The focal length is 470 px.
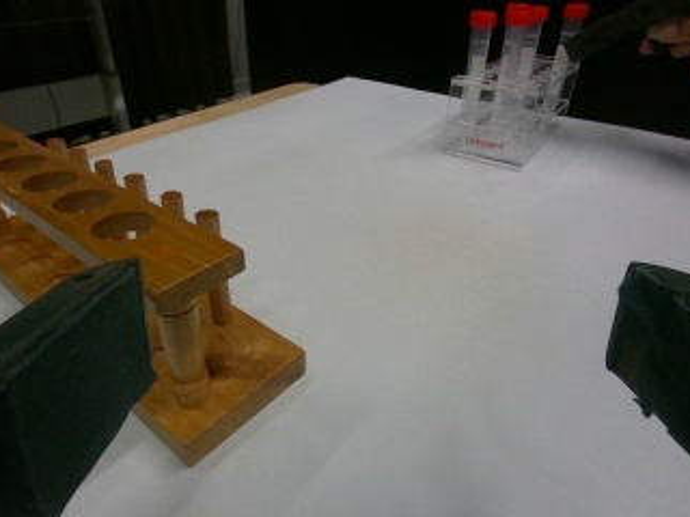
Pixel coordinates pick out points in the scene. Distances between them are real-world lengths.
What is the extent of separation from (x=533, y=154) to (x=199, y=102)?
2.428m

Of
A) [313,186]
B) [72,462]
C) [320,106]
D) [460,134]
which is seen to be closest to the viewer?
[72,462]

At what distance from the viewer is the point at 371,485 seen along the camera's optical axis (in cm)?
17.8

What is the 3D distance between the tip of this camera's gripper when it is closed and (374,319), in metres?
0.148

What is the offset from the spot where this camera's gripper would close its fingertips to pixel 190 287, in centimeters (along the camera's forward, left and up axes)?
(3.1, 5.5, -0.1)

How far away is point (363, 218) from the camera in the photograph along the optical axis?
0.355 metres

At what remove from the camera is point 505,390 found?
21.9cm

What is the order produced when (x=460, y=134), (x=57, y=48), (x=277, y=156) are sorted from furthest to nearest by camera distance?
(x=57, y=48)
(x=460, y=134)
(x=277, y=156)

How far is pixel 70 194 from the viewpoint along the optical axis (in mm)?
189

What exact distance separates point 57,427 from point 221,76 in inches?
111.41

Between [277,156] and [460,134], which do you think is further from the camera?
[460,134]

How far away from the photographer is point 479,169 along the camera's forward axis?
1.454 feet

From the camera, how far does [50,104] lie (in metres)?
1.581

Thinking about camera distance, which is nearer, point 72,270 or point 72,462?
point 72,462

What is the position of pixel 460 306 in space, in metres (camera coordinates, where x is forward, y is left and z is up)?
(0.271, -0.066, -0.028)

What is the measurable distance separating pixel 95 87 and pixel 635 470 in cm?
193.9

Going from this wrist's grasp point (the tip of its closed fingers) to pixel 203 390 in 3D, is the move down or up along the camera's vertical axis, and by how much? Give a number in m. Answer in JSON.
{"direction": "down", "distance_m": 0.046}

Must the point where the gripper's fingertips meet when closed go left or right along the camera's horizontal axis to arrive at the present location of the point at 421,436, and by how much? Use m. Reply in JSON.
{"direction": "right", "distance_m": 0.025}

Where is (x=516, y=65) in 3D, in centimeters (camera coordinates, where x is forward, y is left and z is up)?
(44.8, -16.3, 18.4)

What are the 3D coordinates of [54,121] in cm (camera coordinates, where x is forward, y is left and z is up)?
(161.9, 102.3, 48.3)

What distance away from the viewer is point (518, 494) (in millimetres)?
176

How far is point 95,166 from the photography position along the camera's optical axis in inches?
9.68

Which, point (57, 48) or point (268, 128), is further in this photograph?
point (57, 48)

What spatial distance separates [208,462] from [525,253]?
0.781 feet

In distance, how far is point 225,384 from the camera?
197 mm

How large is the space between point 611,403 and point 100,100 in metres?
1.931

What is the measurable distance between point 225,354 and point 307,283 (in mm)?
85
